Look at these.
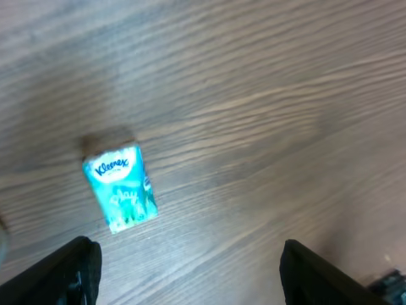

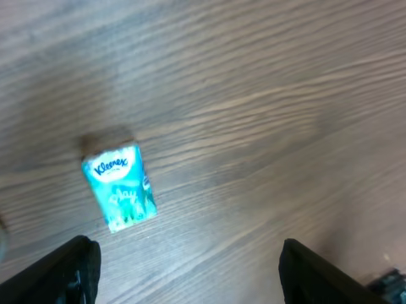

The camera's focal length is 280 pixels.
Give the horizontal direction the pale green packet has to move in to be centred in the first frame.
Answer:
right
